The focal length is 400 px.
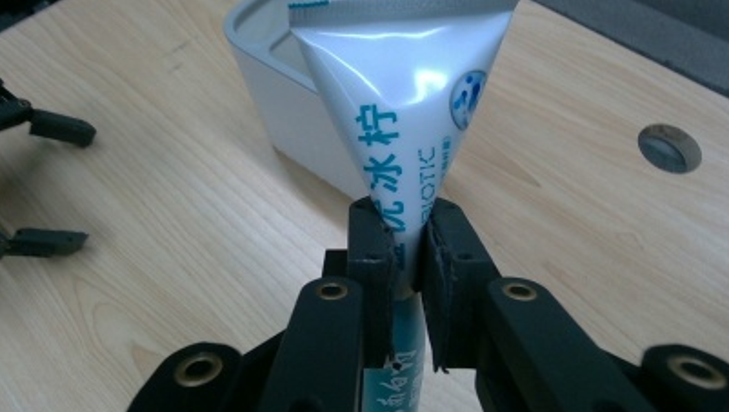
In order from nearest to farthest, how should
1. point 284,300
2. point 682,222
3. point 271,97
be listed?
point 271,97 → point 284,300 → point 682,222

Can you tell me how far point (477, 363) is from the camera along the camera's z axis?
0.256 ft

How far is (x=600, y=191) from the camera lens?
0.307m

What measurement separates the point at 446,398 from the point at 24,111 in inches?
14.13

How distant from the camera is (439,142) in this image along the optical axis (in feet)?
0.269

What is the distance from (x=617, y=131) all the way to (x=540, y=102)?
6.7 centimetres

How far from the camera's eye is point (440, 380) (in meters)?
0.249

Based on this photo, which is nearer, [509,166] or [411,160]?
[411,160]

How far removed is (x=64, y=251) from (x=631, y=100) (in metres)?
0.468

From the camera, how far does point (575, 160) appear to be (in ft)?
1.049

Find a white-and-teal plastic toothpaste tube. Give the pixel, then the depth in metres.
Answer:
(404, 104), 0.076 metres

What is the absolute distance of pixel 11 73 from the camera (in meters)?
0.367

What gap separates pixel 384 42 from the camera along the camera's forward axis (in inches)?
2.99

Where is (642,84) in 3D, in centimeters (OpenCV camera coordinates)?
(25.3, -11.1, 35.5)

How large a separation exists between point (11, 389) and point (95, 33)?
0.322 metres

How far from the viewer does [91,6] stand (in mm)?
407

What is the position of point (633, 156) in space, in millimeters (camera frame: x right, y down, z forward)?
(221, -40, 321)

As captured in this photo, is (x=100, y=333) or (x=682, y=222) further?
(x=682, y=222)
